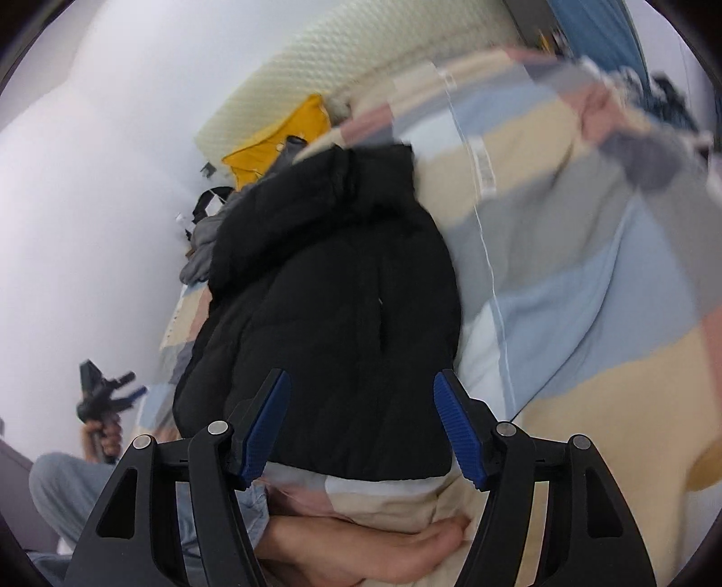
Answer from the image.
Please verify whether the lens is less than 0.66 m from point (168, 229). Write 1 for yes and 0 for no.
0
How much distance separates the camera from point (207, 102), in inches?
40.4 in
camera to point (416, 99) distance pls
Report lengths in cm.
62.8 cm
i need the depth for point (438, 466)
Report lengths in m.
0.157 m
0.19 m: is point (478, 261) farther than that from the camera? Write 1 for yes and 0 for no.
1
